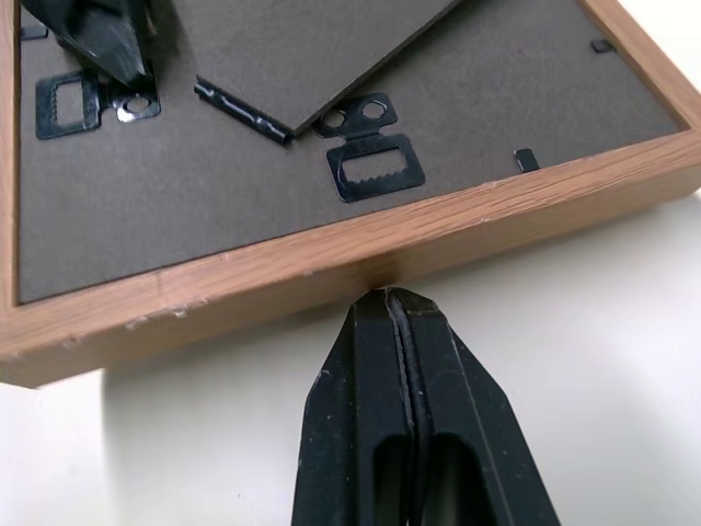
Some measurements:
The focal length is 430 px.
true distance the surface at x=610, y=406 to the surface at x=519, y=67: 3.4 inches
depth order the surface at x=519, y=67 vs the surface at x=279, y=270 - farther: the surface at x=519, y=67
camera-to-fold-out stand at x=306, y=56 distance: 4.2 inches
